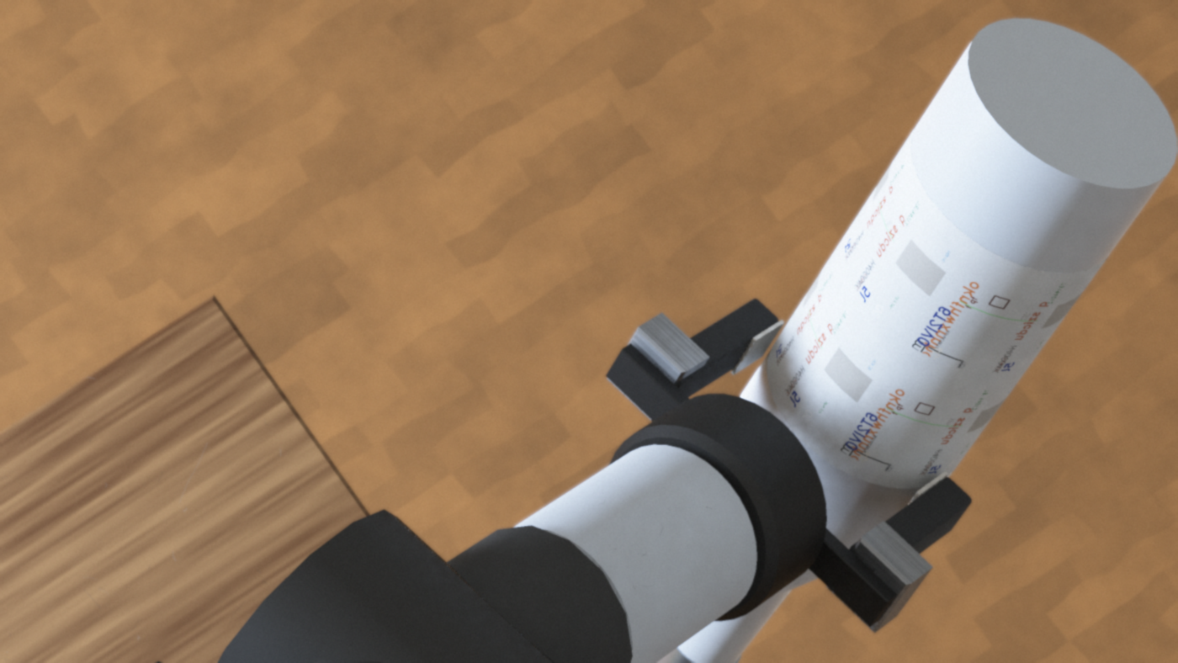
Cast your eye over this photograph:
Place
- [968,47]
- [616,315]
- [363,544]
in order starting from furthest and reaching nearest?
[616,315] > [968,47] > [363,544]

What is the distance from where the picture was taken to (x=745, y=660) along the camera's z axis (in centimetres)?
249.8

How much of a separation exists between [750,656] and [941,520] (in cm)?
123.1

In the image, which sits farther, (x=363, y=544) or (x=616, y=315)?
(x=616, y=315)

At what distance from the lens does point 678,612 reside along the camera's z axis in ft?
3.891

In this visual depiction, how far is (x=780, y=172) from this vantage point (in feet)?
8.585

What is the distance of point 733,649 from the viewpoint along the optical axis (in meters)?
1.385

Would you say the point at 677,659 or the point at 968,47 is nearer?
the point at 968,47

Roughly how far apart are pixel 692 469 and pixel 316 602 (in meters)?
0.161

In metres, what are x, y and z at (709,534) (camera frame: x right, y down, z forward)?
(0.038, 0.064, 1.199)

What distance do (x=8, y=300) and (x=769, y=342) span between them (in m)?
1.351

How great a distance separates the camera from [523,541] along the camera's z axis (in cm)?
116.2

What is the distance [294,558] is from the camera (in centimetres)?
156.3

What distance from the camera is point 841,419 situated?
127.5 centimetres

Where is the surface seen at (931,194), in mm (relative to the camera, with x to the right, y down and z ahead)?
(110, -44, 1221)

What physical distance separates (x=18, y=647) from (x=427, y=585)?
0.479m

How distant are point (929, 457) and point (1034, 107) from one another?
13.9cm

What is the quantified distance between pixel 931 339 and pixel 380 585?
0.232m

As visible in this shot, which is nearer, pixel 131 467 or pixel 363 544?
pixel 363 544

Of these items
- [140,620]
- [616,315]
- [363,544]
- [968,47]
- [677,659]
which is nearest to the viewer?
[363,544]

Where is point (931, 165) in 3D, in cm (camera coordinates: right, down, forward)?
(11.0, -5.3, 122.1)

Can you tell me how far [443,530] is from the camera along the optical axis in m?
2.530

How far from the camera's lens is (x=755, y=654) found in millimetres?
2499
